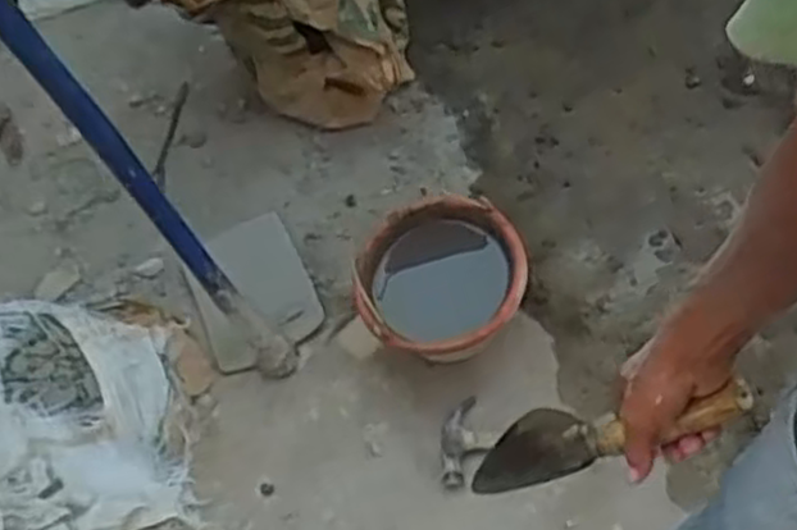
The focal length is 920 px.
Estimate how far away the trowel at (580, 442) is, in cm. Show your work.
Endpoints: (473, 475), (751, 391)
True span ≈ 24.1 cm
Apparent span = √((751 − 473)² + (475 − 391)²) = 290 px
Depth = focal length × true span / apparent span = 920 × 24.1 / 290 = 76.5 cm
